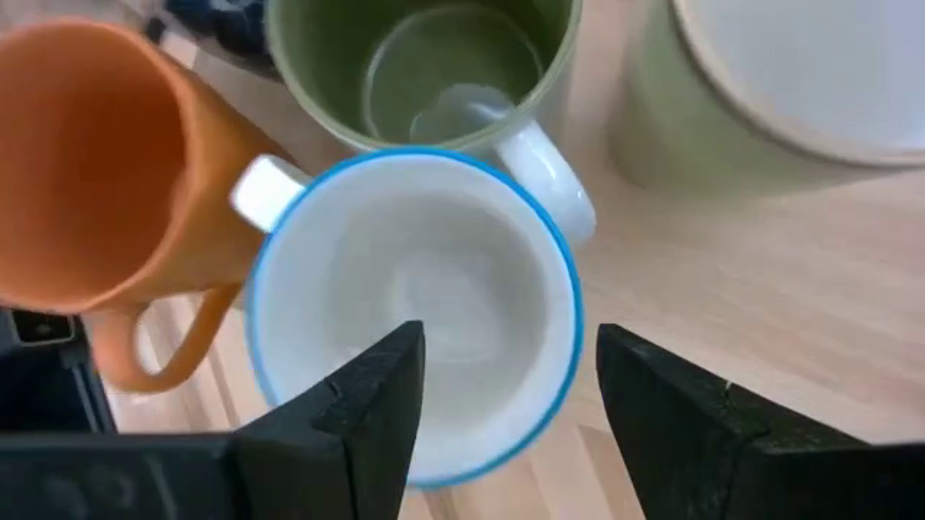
Looking from the bottom of the picture upward, is the orange mug at pixel (130, 149) seen later than the blue-rimmed mug at pixel (412, 237)? Yes
A guess about which side of the orange mug at pixel (130, 149) the blue-rimmed mug at pixel (412, 237) is on turned out correct. Which side was guessed, left or right? Right
Rotate the picture 270 degrees clockwise. Does the orange mug at pixel (130, 149) end up above or below the blue-rimmed mug at pixel (412, 237)? Below
